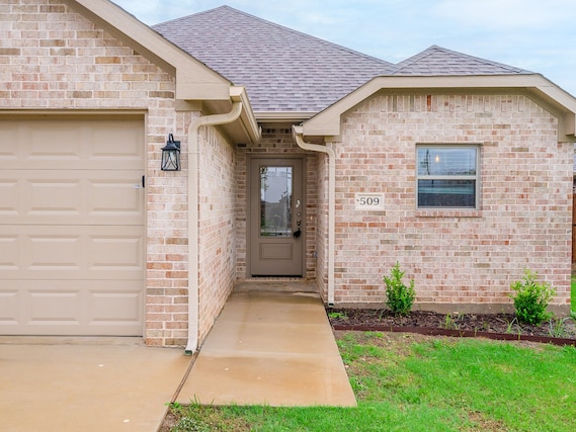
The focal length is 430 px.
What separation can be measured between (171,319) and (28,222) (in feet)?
6.26

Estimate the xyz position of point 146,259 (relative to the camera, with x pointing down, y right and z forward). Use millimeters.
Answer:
(466, -1518, 4610)

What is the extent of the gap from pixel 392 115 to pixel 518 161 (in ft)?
6.64

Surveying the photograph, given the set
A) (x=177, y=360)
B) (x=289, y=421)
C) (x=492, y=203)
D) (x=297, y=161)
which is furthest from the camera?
(x=297, y=161)

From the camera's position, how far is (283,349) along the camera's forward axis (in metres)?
4.68

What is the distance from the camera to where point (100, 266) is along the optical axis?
15.5 feet

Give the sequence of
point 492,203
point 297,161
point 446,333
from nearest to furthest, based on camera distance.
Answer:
point 446,333 → point 492,203 → point 297,161

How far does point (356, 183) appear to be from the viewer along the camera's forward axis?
6.61 m

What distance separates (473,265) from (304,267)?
313 cm

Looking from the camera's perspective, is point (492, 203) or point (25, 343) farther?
point (492, 203)

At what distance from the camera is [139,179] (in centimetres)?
468

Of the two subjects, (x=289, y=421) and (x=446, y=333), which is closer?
(x=289, y=421)

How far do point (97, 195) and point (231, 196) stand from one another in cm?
320

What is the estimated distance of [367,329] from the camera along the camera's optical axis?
5681mm

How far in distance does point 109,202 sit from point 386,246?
4000mm

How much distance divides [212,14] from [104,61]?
7.74 metres

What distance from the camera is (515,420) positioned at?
132 inches

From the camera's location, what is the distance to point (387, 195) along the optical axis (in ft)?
21.7

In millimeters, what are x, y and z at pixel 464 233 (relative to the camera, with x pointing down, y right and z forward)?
(261, 2672, 6608)

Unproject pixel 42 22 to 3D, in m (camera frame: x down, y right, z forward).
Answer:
(-1.99, -2.54, 4.42)

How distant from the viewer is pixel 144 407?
128 inches

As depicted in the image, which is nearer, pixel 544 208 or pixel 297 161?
pixel 544 208

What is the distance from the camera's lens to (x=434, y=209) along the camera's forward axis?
665 centimetres
